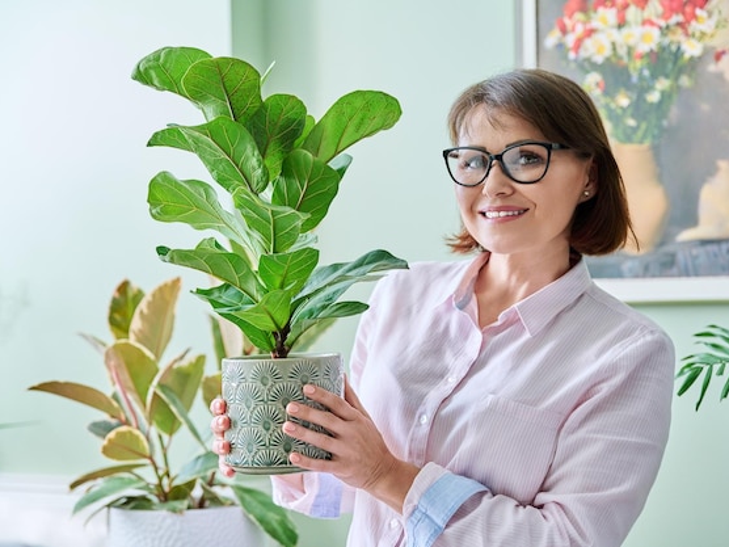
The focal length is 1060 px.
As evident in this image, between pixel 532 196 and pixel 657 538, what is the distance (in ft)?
4.70

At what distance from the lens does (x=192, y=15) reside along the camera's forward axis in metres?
3.00

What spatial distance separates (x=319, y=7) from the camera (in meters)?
3.03

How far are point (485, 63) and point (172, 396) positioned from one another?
1200 mm

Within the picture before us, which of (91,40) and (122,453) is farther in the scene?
(91,40)

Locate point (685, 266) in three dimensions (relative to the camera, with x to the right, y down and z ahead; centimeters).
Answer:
(81, -2, 266)

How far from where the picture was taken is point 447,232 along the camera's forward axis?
2872 millimetres

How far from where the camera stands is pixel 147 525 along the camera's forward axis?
261cm

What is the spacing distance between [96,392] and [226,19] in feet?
3.54

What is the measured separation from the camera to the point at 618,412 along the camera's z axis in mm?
1514

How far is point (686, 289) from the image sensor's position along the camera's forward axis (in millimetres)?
2650

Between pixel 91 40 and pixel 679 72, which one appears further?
pixel 91 40

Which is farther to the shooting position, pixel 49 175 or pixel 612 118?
pixel 49 175

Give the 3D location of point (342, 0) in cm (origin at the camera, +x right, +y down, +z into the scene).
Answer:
(-6, -77, 300)

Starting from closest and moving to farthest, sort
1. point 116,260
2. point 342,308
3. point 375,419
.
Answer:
point 342,308, point 375,419, point 116,260

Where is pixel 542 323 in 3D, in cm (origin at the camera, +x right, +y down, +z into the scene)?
(27, 8, 164)

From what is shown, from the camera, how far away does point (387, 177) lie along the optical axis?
2.95m

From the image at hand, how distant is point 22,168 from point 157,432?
1.00 metres

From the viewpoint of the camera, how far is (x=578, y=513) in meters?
1.47

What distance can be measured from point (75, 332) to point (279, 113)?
2025 millimetres

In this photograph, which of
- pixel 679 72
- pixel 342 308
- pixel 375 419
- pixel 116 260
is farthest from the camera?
pixel 116 260

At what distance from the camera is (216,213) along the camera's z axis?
54.4 inches

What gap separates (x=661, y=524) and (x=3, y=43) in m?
2.36
